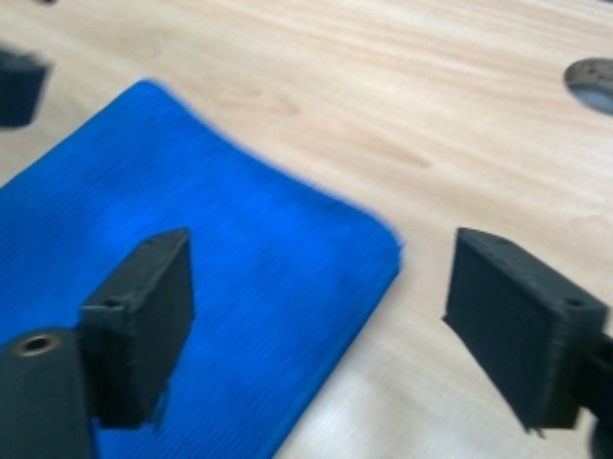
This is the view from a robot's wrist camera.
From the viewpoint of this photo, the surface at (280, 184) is 18 centimetres away.
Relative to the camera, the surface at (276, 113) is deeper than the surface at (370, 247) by 6 centimetres.
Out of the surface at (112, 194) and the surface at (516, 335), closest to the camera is the surface at (516, 335).
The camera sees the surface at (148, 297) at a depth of 7 centimetres.
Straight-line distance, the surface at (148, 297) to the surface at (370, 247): 10 centimetres.
